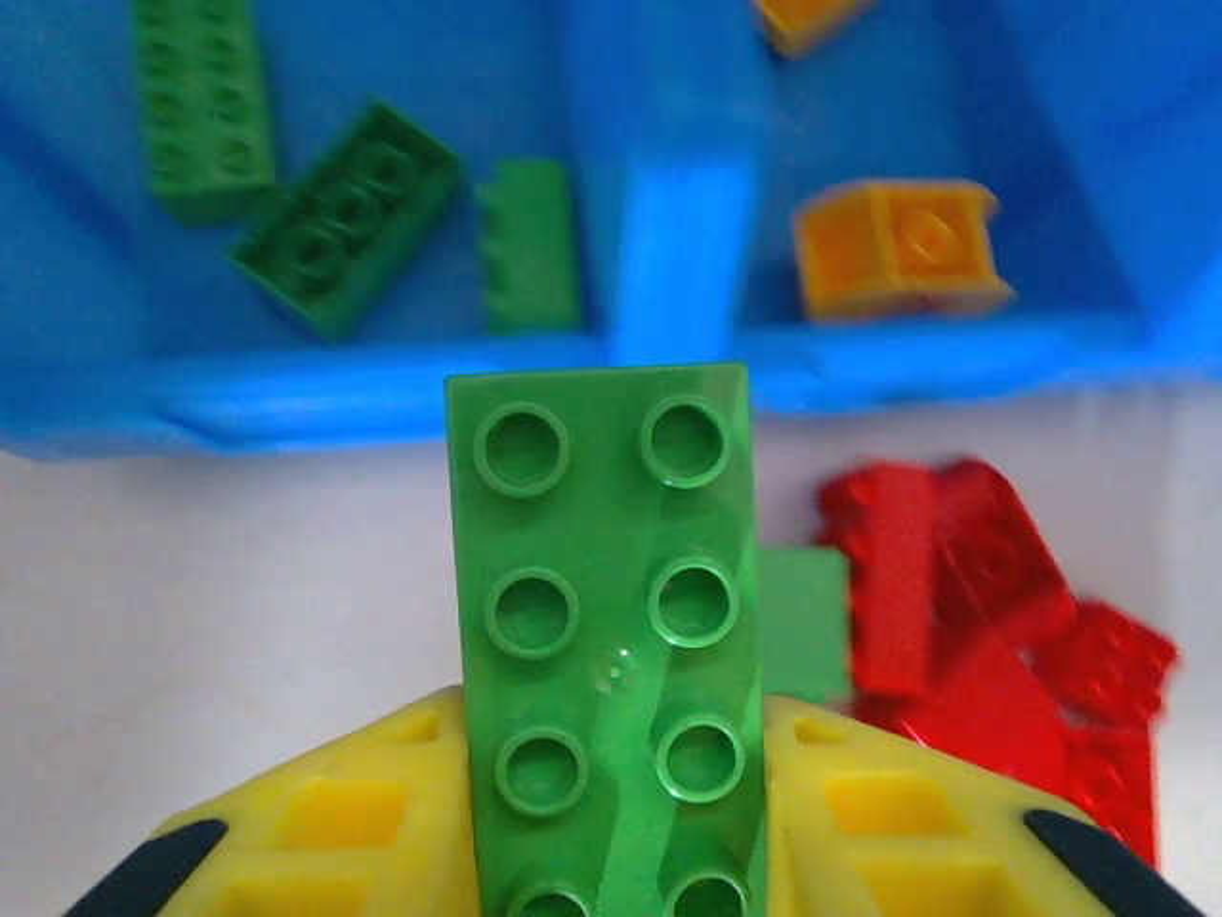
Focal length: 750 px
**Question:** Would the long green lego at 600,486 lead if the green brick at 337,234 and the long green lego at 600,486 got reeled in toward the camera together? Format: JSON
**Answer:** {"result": "yes"}

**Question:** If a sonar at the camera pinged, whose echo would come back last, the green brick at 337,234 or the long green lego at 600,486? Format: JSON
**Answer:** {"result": "the green brick"}

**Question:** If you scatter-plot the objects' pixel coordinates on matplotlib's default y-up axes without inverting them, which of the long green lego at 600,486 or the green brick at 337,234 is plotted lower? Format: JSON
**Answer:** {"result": "the green brick"}

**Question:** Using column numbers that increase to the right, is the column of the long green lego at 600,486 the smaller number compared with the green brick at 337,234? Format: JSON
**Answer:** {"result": "no"}

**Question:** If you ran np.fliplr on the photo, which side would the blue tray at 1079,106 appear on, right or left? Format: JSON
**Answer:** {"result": "left"}

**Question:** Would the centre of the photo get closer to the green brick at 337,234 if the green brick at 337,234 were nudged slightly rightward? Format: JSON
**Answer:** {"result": "yes"}

